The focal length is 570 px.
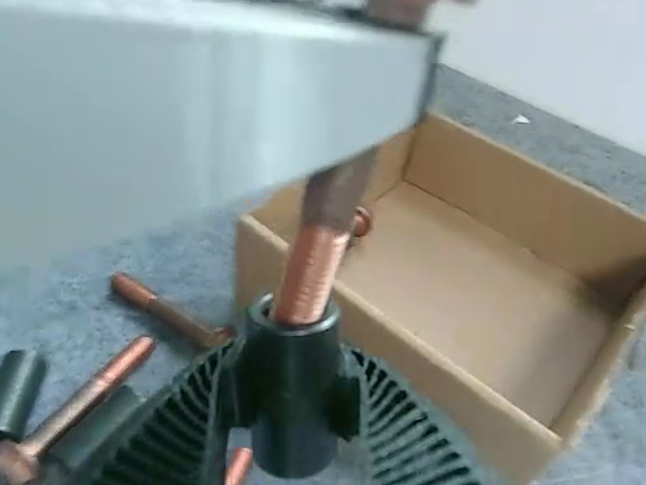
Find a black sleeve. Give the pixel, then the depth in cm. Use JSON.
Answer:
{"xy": [291, 401], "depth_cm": 11.2}

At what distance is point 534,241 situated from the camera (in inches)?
12.91

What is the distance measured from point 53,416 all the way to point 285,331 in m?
0.153

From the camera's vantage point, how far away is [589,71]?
0.431 m

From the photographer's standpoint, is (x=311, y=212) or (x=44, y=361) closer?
(x=311, y=212)

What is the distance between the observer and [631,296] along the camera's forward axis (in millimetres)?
305

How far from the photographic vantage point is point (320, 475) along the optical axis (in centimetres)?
22.3

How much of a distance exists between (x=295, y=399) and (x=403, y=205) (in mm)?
251

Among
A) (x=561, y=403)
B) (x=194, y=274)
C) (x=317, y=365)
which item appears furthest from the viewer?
(x=194, y=274)

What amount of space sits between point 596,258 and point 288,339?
253 mm

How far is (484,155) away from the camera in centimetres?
32.2

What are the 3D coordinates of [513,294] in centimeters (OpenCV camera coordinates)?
(10.3, 2.8, 30.6)

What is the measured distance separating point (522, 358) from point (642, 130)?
250 millimetres

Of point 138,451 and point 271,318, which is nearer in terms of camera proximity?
point 138,451

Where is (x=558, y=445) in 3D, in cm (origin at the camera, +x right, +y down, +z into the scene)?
(7.7, 6.6, 18.6)

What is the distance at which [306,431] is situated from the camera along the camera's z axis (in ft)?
0.381

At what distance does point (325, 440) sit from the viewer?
120 mm

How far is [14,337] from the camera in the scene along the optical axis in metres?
0.250
